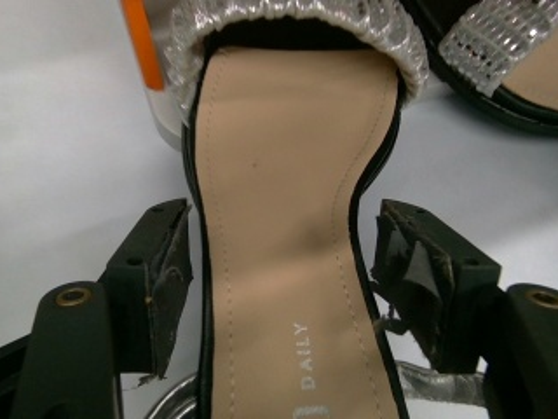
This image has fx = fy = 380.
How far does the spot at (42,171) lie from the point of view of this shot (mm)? 147
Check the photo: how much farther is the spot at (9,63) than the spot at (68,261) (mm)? 24
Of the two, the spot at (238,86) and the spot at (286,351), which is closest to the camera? spot at (286,351)
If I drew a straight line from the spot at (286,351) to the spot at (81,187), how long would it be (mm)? 108
